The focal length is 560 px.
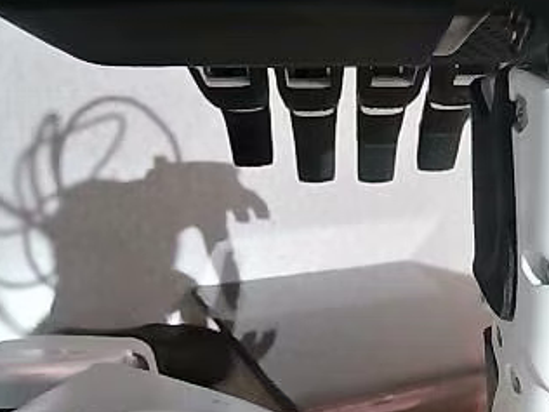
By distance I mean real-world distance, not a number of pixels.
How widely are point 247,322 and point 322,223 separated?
0.127m

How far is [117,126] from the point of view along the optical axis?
57.4cm

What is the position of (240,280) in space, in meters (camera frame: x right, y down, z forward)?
(-0.033, 0.074, 0.571)

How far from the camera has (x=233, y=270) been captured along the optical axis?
571 mm

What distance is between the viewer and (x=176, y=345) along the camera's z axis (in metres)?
0.504

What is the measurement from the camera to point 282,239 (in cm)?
58.4

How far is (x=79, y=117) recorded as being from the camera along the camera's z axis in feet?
1.869

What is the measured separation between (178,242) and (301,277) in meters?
0.126

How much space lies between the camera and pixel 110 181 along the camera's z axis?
565mm

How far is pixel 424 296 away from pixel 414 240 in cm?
6.2

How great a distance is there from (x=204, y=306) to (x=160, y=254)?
0.213ft

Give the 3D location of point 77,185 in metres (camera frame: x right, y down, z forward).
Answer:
(-0.181, -0.019, 0.560)

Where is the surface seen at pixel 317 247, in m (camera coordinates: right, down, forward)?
(0.045, 0.044, 0.589)

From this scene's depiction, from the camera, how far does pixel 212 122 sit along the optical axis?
58.9 centimetres

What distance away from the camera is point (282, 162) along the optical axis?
594 millimetres

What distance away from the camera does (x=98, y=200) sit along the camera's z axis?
0.560 m

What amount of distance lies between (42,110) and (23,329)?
201mm
